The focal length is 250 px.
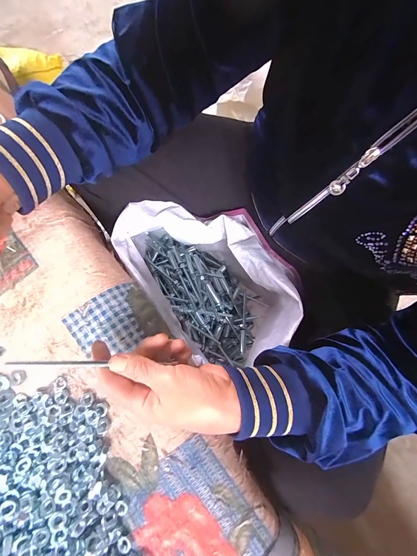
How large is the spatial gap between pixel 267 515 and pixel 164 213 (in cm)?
38.8

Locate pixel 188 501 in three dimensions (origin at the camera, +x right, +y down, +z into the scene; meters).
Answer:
(-0.020, 0.227, 0.257)

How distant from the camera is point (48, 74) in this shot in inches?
34.97

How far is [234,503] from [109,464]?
5.33 inches

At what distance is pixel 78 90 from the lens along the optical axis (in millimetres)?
232

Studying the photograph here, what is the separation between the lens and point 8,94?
0.411 m

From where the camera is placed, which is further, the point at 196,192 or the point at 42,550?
the point at 196,192

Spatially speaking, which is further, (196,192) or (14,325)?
(196,192)

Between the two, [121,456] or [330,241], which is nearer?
[121,456]

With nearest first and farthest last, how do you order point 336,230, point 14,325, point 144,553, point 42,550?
point 42,550, point 144,553, point 14,325, point 336,230

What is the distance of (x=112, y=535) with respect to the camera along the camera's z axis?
24.9 cm

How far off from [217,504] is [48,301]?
0.936 feet

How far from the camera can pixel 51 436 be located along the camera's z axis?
26.8 centimetres

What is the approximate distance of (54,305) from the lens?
0.297m

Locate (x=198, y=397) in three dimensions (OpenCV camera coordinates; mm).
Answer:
(-8, 96, 204)

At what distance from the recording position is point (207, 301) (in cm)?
49.9

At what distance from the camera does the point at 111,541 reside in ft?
0.814

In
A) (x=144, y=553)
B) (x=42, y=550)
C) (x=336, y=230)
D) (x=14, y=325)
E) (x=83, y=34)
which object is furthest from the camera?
(x=83, y=34)

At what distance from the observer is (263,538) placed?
24.7 centimetres

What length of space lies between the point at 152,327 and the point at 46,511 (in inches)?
7.63

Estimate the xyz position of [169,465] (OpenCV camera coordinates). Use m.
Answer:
(-0.040, 0.195, 0.263)

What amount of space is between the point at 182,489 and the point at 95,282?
242mm

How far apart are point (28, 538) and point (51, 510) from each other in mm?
25
